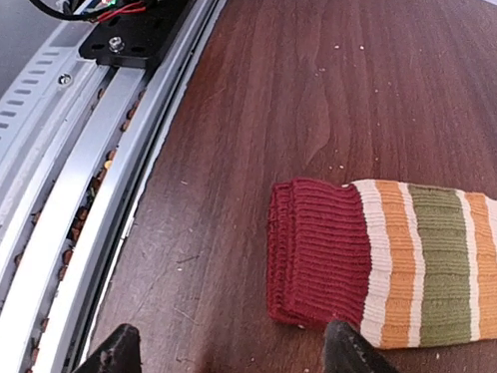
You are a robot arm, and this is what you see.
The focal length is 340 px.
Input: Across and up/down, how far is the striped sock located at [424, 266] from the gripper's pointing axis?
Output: 9.7 centimetres right, 2.0 centimetres down
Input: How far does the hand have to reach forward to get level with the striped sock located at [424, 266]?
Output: 5.0 centimetres
